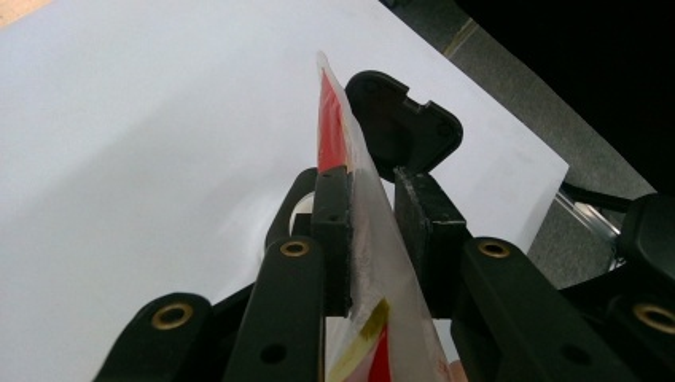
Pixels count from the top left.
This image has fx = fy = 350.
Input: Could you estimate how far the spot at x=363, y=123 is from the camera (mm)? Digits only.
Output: 205
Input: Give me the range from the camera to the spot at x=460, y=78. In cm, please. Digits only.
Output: 40.3
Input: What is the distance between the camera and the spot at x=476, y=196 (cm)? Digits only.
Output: 36.5
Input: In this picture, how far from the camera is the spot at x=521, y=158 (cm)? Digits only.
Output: 39.3
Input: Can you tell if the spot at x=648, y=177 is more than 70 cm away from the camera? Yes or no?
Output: yes
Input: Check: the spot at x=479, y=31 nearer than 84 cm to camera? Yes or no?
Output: no
